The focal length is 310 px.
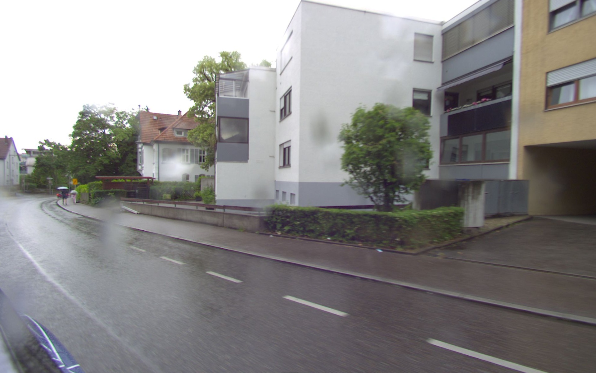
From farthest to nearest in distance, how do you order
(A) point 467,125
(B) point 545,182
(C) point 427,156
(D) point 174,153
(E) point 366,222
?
(D) point 174,153, (A) point 467,125, (B) point 545,182, (C) point 427,156, (E) point 366,222

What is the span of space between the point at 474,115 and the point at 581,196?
533cm

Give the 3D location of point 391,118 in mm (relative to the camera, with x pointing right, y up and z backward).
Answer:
(2483, 1651, -7859)

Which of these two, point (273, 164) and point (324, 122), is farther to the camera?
point (273, 164)

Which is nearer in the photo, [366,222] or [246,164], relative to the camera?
[366,222]

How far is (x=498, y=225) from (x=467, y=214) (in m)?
2.19

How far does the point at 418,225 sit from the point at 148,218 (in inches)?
505

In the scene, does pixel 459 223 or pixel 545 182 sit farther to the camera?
pixel 545 182

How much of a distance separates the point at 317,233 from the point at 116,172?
57.2 meters

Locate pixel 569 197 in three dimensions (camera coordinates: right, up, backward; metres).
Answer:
(11.42, -0.47, -12.83)

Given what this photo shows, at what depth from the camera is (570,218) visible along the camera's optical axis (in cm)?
1134

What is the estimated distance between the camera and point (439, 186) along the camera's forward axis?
9113 millimetres

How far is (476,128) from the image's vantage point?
14.2m

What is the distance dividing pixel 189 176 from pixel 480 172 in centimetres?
3728

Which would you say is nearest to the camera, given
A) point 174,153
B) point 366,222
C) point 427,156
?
point 366,222

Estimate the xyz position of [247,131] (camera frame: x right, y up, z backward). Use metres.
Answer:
(-2.92, 3.32, -19.79)

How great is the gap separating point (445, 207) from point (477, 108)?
8.73 metres

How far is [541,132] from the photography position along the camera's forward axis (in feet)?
37.9

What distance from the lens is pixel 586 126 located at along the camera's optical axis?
1017 centimetres

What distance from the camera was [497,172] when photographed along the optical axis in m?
13.3

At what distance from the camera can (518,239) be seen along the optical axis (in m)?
7.91

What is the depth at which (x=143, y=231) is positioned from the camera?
1148 centimetres

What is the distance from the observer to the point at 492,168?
13.6 metres
